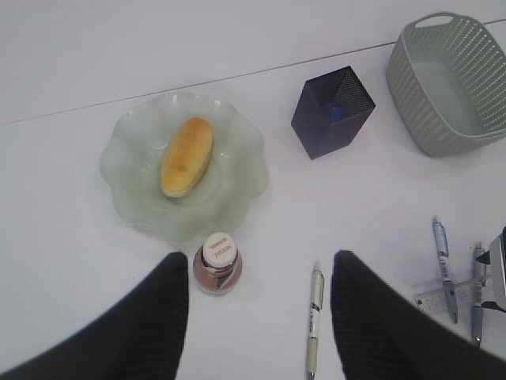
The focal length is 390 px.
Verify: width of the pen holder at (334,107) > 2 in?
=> Yes
